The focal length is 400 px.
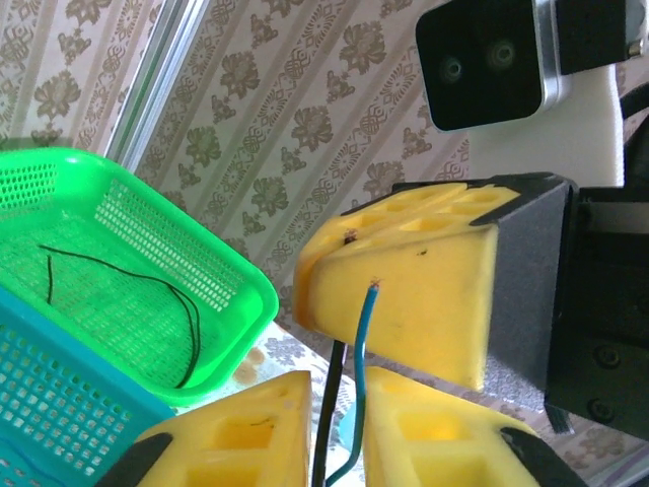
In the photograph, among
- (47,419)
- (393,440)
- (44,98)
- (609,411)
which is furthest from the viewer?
(44,98)

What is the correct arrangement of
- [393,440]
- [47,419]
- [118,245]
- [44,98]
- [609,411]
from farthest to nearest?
[118,245] → [44,98] → [47,419] → [609,411] → [393,440]

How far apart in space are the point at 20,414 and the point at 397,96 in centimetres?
56.1

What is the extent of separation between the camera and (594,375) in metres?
0.107

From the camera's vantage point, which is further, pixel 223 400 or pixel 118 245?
pixel 118 245

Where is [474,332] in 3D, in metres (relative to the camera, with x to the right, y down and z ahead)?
(0.029, 0.017, 0.078)

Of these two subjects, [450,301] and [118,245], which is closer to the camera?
[450,301]

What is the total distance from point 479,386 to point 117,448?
35.7 centimetres

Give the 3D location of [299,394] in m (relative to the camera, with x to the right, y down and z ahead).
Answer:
(-0.006, 0.029, 0.077)

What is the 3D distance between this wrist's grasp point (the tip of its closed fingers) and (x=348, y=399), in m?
0.576

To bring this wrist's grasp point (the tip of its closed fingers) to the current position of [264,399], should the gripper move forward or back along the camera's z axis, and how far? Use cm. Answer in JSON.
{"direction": "back", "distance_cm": 1.8}

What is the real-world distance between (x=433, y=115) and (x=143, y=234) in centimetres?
54.5

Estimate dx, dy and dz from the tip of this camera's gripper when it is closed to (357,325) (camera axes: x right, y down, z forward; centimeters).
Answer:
(0.4, -1.8, -1.3)

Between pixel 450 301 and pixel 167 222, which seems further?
pixel 167 222

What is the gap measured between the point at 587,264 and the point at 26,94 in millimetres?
601

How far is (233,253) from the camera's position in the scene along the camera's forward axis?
0.577m

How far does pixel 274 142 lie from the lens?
634 millimetres

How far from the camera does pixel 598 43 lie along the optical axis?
11.0 centimetres

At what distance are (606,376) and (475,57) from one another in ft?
0.338

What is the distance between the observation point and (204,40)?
1.991 ft

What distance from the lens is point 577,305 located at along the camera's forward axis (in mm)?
114

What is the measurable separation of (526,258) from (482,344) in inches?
0.96

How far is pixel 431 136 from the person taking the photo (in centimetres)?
57.5

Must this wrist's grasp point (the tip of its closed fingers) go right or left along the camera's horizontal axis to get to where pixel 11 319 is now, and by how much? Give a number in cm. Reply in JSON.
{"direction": "left", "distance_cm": 26.1}

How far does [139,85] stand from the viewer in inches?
24.47

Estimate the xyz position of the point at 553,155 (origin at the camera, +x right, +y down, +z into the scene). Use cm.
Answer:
(7.9, -3.1, 13.8)

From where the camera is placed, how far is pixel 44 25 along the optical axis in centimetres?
43.9
